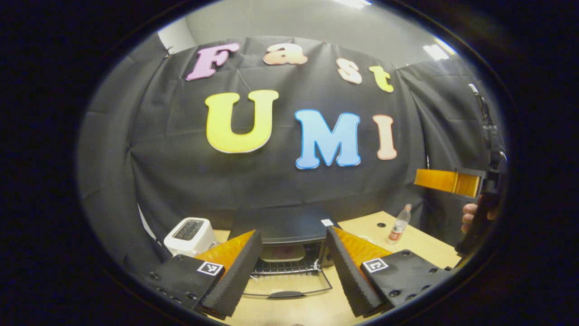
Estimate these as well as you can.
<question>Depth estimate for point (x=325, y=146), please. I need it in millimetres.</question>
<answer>685 millimetres</answer>
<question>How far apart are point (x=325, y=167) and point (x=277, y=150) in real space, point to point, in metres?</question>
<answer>0.249 metres</answer>
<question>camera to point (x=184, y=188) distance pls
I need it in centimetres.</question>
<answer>57.3 centimetres</answer>
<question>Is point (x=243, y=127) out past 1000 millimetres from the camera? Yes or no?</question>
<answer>no</answer>
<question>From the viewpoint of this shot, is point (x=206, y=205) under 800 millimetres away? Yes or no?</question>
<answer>yes</answer>
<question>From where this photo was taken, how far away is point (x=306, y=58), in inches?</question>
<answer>24.3 inches</answer>
